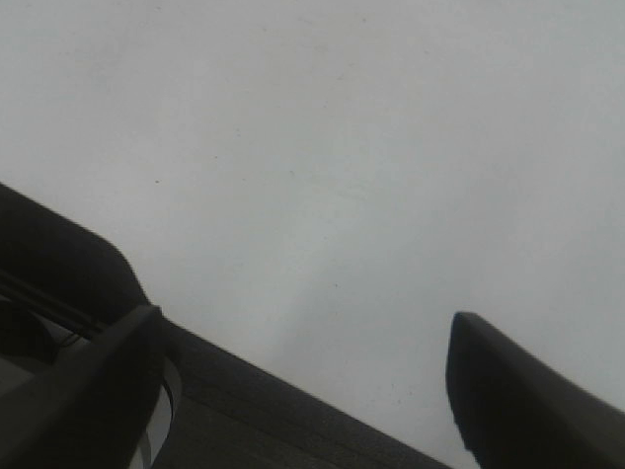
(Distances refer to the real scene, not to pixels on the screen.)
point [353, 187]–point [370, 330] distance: 3.6 inches
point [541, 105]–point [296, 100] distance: 6.7 inches
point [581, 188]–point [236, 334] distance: 9.8 inches
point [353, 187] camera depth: 12.4 inches
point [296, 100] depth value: 12.4 inches
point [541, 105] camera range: 13.3 inches
